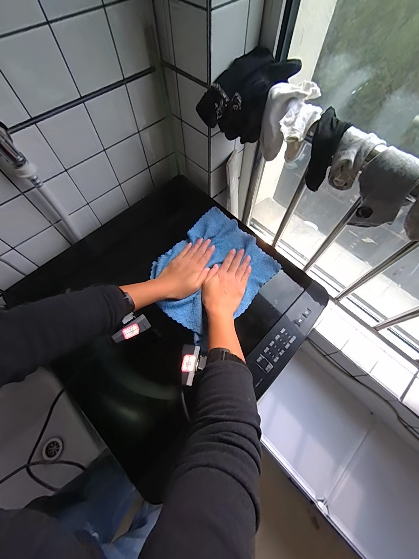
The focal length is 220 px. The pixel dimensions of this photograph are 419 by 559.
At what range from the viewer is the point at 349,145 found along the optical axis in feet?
1.27

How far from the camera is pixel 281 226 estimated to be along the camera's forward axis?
0.67 metres

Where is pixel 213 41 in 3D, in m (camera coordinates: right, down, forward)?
(0.007, -0.414, 0.392)

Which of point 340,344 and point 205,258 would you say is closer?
point 205,258

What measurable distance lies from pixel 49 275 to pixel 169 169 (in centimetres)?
43.6

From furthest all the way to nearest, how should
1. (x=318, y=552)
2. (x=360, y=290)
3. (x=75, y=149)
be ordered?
(x=318, y=552), (x=360, y=290), (x=75, y=149)

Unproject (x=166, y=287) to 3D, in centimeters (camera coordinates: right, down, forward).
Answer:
(-8.9, 1.7, 46.9)

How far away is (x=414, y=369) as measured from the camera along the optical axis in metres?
0.67

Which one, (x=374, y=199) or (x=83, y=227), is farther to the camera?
(x=83, y=227)

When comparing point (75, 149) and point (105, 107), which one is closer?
point (105, 107)

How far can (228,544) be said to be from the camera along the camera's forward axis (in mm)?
162

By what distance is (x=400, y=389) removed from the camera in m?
0.66

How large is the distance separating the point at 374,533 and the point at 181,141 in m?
1.25

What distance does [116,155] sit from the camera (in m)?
0.57

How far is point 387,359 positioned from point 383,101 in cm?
68.5

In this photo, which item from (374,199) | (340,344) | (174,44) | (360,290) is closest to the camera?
(374,199)

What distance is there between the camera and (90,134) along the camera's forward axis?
20.92 inches

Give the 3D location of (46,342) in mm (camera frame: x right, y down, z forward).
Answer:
(-212, 81, 292)

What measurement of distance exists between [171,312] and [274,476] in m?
1.08

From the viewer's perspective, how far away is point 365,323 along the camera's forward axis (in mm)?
667

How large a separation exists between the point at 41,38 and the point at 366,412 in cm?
127.0

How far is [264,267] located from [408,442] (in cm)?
77.4

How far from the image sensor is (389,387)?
0.67m
